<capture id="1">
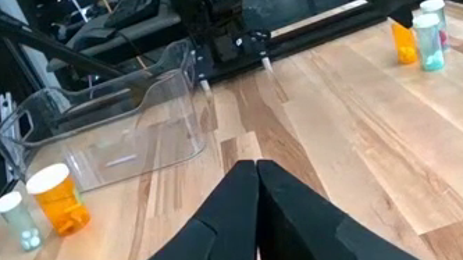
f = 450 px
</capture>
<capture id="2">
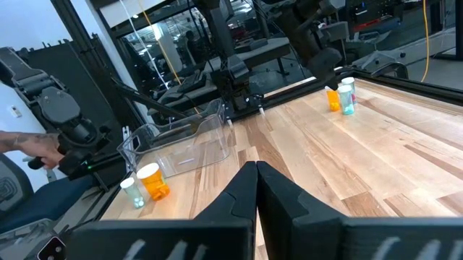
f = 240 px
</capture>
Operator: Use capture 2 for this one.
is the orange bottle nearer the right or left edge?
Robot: left
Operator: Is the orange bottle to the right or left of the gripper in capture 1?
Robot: left
